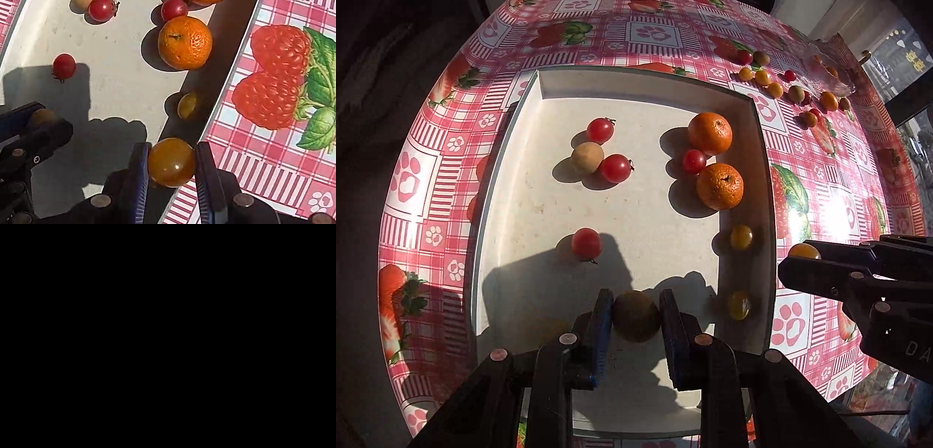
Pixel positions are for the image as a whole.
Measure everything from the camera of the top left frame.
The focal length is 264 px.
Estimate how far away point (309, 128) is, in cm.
16.6
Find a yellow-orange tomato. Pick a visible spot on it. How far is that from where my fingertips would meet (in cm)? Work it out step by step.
Where the fingertips would meet: pixel (172, 156), depth ≈ 12.9 cm
Yellow-orange tomato: pixel (171, 161), depth ≈ 10.9 cm
Ahead = object depth - fingertip depth = 10.9 - 12.9 = -2.0 cm
Right of the fingertips ≈ 0.0 cm
Down from the fingertips ≈ -0.3 cm
Total distance = √(ahead² + right² + down²) = √((-2.0)² + 0.0² + (-0.3)²) = 2.0 cm
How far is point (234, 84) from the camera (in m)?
0.19
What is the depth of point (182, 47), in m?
0.17
